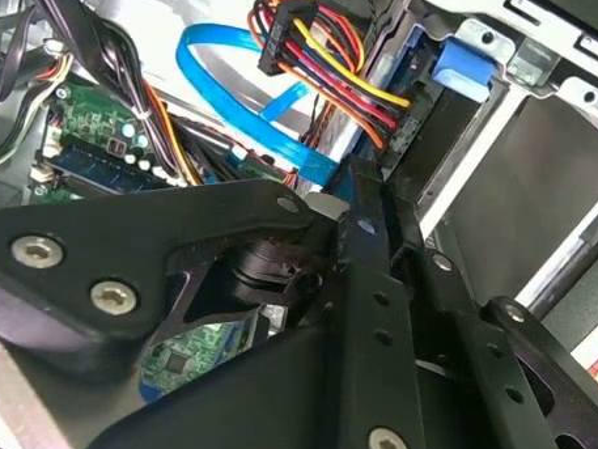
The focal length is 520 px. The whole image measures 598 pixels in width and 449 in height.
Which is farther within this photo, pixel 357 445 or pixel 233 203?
pixel 233 203

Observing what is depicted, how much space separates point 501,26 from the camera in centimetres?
13.9

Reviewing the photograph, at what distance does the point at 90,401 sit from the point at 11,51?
0.705 feet

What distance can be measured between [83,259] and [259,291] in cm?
4.5

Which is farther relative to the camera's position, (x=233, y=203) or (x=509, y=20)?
(x=509, y=20)

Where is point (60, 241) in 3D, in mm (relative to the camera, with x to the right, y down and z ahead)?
(-33, 2, 75)

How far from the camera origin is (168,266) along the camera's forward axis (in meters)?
0.082

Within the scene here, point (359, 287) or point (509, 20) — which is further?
point (509, 20)

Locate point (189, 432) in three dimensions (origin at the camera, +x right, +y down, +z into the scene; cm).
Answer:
(-1.3, 2.5, 6.2)

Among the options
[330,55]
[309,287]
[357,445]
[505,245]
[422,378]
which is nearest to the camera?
[357,445]

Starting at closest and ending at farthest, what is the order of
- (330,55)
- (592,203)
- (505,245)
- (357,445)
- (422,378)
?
(357,445), (422,378), (330,55), (592,203), (505,245)

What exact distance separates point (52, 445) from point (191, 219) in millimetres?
41

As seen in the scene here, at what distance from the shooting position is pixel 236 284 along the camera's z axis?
111 mm

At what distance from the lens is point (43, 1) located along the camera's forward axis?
0.182 meters

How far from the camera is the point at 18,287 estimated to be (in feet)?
0.216

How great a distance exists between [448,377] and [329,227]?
45 mm

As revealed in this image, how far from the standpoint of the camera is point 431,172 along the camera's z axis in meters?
0.169

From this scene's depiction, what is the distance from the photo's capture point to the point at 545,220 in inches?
8.22

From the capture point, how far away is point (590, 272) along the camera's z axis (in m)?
0.157

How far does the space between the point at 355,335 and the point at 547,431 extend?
1.31 inches

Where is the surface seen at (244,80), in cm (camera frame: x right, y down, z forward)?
(-3.3, -8.7, 31.6)

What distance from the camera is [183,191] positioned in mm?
98

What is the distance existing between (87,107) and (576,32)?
0.900ft
